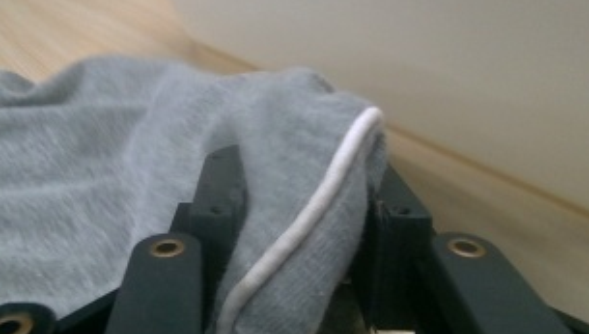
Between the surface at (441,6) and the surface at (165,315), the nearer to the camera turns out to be the surface at (165,315).
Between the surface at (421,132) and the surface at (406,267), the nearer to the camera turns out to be the surface at (406,267).
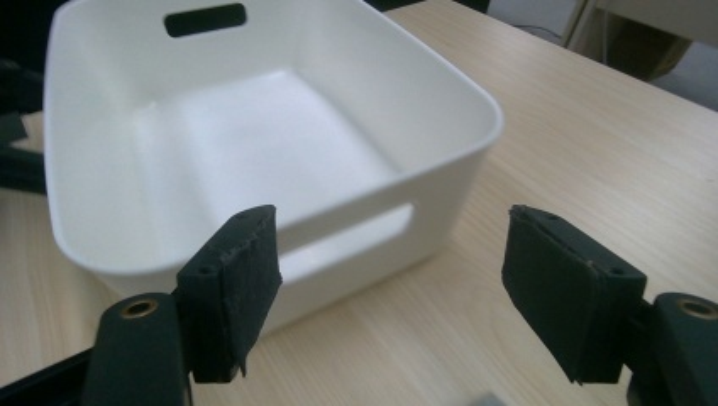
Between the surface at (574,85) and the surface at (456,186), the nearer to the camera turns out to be the surface at (456,186).
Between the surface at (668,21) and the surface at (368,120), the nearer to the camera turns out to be the surface at (368,120).
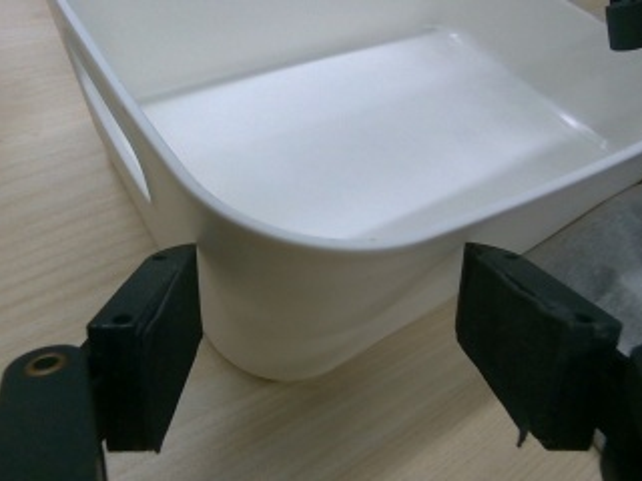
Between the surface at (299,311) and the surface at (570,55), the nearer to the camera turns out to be the surface at (299,311).
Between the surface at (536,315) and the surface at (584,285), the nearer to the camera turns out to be the surface at (536,315).
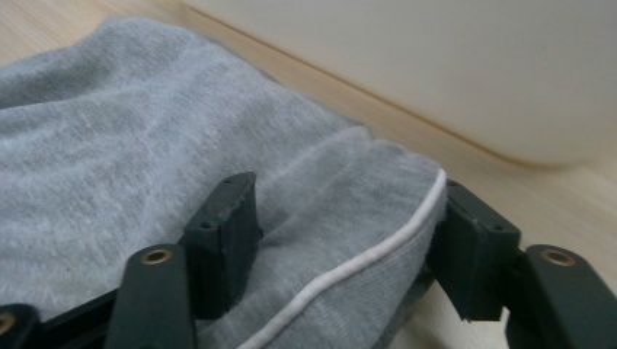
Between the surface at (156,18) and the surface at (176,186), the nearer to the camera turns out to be the surface at (176,186).
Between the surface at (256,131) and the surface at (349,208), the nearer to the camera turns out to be the surface at (349,208).
